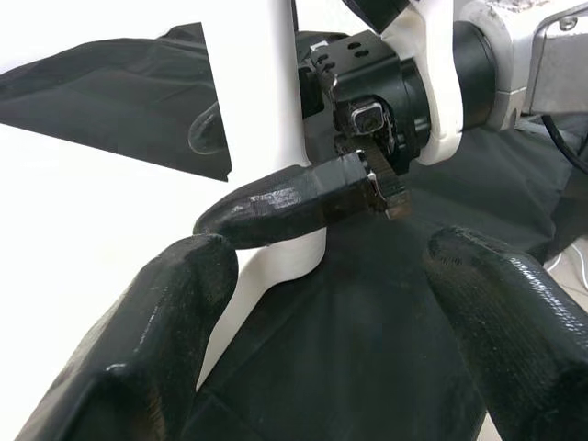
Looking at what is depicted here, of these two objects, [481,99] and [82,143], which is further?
[82,143]

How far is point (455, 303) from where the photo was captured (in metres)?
0.08

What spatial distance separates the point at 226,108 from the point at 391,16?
77mm

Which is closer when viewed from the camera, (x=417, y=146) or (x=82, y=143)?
(x=417, y=146)

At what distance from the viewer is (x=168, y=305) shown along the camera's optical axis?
0.06 metres

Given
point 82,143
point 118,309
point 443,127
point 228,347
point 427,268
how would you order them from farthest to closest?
point 82,143
point 228,347
point 443,127
point 427,268
point 118,309

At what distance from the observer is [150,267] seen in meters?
0.07

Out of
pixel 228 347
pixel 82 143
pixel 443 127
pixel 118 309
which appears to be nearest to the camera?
pixel 118 309

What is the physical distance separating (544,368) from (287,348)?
0.16 meters

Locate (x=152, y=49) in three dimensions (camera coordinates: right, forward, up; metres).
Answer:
(-0.184, 0.475, 0.217)

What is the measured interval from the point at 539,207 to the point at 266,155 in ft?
0.74

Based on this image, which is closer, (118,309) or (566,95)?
(118,309)

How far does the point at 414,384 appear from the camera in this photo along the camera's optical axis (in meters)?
0.19

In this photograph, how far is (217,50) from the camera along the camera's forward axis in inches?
5.92

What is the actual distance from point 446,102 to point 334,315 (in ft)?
0.43

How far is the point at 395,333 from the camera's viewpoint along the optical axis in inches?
8.19

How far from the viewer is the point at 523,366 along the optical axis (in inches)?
2.45

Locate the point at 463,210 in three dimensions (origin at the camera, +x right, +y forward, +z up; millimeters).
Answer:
(126, 278, 6)

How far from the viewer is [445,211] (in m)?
0.28

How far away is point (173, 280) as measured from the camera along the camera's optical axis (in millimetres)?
69

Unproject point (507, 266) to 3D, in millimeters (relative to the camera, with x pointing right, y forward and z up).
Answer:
(40, 70, -9)

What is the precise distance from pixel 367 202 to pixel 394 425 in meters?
0.12

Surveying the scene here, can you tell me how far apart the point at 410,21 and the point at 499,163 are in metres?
0.22
